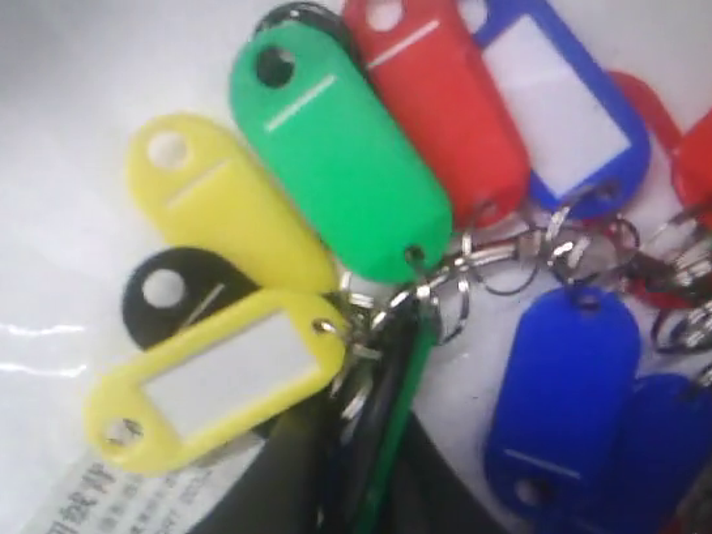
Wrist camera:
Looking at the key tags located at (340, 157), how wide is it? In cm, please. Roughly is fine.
It's about 2 cm across.

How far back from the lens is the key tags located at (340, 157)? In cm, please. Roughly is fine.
Close to 11 cm.

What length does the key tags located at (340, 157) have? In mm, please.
I make the key tags located at (340, 157) about 42 mm.

